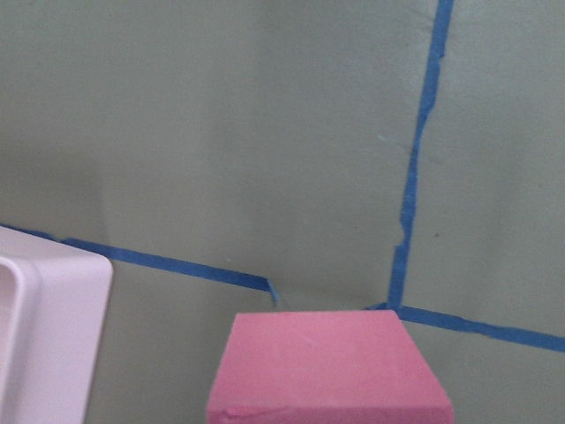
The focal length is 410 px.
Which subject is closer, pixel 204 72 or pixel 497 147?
pixel 497 147

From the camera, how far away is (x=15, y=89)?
33.7cm

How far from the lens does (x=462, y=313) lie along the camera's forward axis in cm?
27.8

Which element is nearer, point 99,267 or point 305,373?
point 305,373

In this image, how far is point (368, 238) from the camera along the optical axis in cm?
28.8

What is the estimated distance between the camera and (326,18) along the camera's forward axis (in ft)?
0.970

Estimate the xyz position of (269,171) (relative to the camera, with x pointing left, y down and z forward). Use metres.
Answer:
(0.010, -0.029, 0.301)

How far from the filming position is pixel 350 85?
292mm

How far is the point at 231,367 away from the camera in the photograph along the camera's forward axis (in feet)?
0.414

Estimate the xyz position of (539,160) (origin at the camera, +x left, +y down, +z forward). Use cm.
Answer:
(-17.0, -3.3, 27.1)

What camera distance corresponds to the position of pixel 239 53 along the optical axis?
1.004 ft

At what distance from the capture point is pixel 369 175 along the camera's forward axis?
289 mm

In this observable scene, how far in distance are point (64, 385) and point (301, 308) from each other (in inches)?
6.74

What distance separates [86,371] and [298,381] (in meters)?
0.253

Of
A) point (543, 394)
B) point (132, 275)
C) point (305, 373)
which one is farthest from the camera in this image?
point (132, 275)

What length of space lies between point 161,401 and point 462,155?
11.22 inches

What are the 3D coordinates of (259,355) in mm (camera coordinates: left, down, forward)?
(8, 47, 132)

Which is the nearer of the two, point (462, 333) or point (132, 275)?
point (462, 333)

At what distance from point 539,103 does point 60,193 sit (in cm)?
36.0

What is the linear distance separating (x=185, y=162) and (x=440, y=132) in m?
0.186

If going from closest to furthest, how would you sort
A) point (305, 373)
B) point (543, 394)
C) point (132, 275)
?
point (305, 373)
point (543, 394)
point (132, 275)

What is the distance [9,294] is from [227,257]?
0.187 metres

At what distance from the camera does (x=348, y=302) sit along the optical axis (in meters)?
0.290
